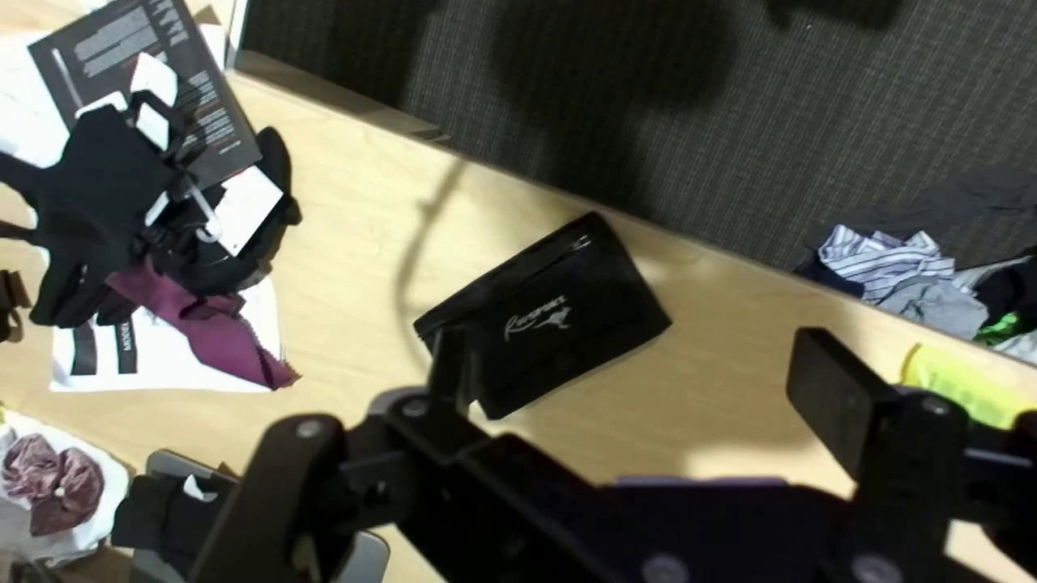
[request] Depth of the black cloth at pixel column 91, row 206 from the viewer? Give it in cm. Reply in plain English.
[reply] I'd estimate 42.6 centimeters.
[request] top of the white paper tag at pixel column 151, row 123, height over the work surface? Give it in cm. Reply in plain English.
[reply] It reaches 4.3 centimeters.
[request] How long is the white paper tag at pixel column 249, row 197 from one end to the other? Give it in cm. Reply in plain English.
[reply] around 5.4 centimeters
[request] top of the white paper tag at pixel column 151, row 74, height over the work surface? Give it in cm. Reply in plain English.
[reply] Its top is 4.5 centimeters up.
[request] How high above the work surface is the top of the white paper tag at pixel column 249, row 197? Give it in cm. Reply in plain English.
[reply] It reaches 3.9 centimeters.
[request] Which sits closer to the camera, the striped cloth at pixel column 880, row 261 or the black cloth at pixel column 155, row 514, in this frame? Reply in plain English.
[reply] Should be the black cloth.
